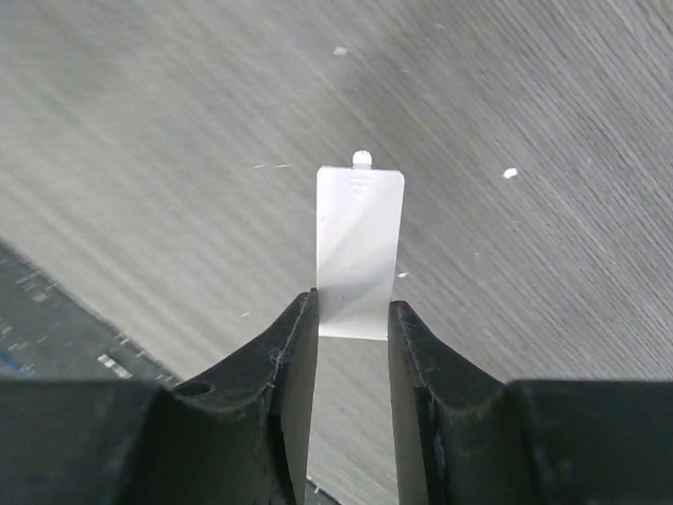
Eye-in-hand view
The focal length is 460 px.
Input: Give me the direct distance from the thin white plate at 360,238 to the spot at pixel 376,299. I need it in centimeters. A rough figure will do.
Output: 2cm
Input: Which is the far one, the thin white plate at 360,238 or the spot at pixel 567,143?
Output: The spot at pixel 567,143
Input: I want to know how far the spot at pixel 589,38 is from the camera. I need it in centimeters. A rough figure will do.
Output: 16cm
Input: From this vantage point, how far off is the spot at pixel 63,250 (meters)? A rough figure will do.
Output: 0.22m
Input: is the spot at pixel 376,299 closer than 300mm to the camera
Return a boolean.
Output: True
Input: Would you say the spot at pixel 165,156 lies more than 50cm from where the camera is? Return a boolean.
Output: False
